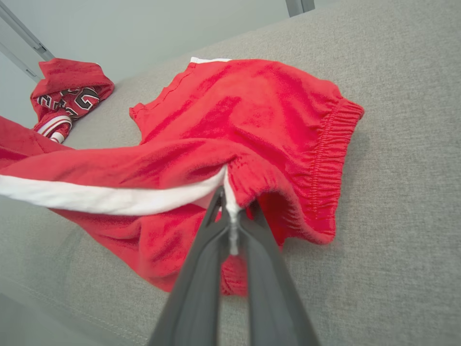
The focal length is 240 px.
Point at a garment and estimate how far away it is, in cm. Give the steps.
Location: (74, 85)
Edges: (37, 115), (90, 63)
Span in pixels = sqrt((90 - 37)^2 + (115 - 63)^2) = 74 px
Actual span ≈ 14.5 cm
Distance from the camera = focal length * actual span / span in pixels = 240 * 14.5 / 74 = 47.0 cm
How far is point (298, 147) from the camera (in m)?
0.165
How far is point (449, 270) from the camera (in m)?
0.117
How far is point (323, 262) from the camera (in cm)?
14.4
